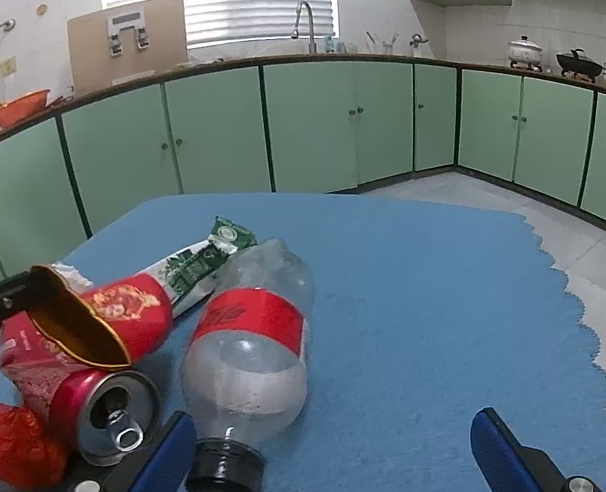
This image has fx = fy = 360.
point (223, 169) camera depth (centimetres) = 159.0
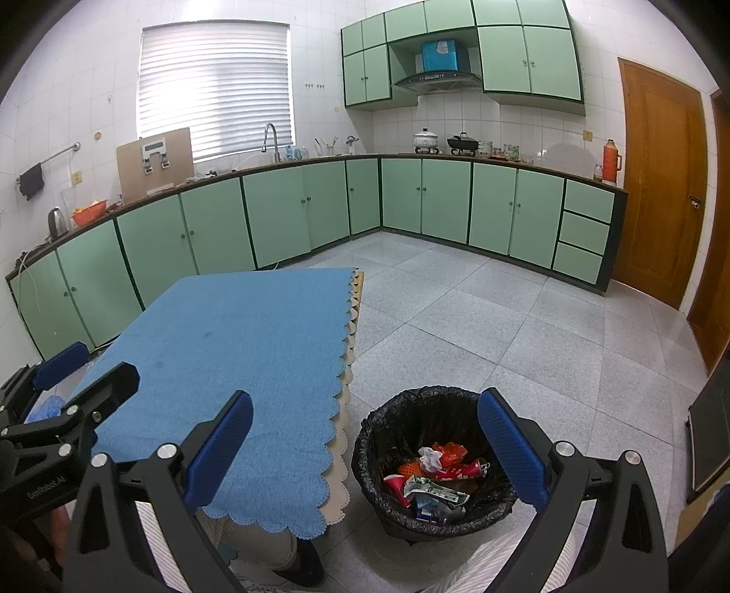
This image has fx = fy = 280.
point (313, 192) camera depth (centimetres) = 202.9
